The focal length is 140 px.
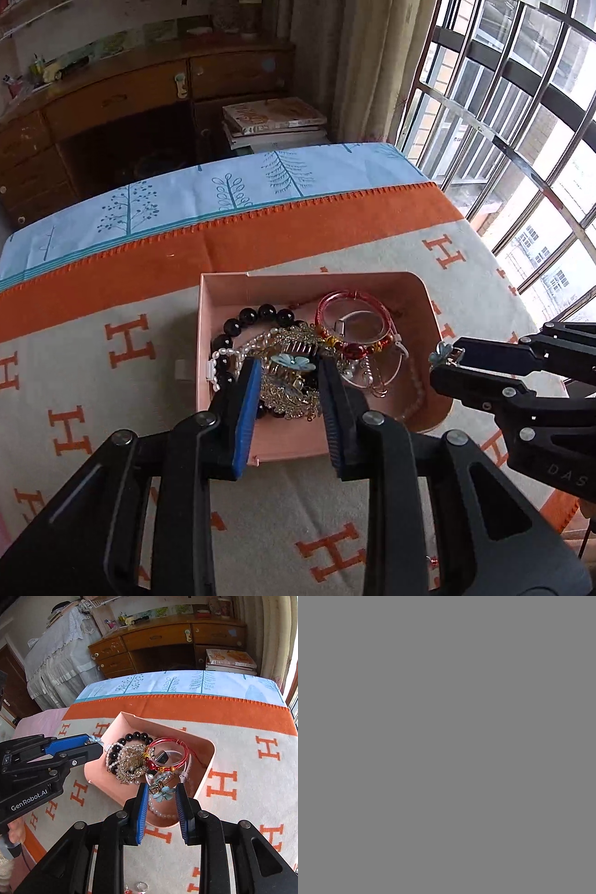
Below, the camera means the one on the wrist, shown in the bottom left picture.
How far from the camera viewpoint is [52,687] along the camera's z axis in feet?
4.269

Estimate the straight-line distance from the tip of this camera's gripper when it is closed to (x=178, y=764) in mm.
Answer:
60

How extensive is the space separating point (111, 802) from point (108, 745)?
0.101 meters

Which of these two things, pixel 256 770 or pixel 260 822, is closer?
pixel 260 822

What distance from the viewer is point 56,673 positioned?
111.1cm

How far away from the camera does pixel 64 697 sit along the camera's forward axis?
1.383 meters

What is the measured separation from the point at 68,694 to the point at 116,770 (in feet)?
5.101

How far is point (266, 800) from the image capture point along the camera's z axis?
0.139 metres

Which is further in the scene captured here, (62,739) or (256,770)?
(256,770)

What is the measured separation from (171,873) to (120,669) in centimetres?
128.9

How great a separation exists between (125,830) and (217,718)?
0.241 metres

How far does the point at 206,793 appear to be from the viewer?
0.587 ft

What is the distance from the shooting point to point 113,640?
2.708ft

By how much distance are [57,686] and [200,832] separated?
5.746 feet

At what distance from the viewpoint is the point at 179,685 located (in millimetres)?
323

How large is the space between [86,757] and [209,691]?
282mm

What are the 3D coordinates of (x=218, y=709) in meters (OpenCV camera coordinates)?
(0.135, -0.071, 0.247)

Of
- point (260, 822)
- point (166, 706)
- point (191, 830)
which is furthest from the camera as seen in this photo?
point (166, 706)

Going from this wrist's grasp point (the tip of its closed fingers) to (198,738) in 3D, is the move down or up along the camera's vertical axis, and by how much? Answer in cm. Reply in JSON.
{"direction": "up", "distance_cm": 5.3}

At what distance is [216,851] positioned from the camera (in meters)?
0.043

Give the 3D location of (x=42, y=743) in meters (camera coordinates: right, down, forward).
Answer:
(-0.123, -0.004, 0.127)

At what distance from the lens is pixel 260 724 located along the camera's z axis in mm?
201

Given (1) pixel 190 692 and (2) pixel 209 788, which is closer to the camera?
(2) pixel 209 788

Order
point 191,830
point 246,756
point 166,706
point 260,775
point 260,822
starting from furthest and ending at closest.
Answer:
point 166,706 > point 246,756 > point 260,775 > point 260,822 > point 191,830

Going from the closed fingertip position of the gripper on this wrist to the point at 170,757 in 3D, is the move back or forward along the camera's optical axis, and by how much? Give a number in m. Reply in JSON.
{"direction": "forward", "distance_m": 0.087}

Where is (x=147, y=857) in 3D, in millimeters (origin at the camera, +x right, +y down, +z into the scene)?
(-6, 160, 155)

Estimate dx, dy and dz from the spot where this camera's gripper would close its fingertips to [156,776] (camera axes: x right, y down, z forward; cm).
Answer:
(-0.2, 0.1, 7.2)
